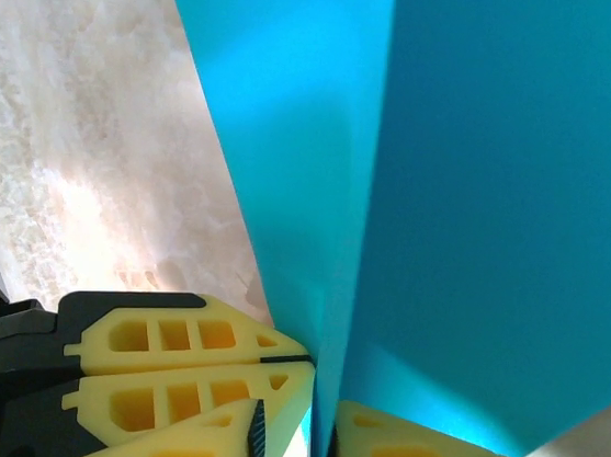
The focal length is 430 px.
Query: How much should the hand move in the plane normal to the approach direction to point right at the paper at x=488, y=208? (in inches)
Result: It's 1.4in to the right and 1.8in up.
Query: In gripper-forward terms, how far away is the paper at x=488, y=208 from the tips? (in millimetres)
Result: Roughly 7mm ahead of the tips.
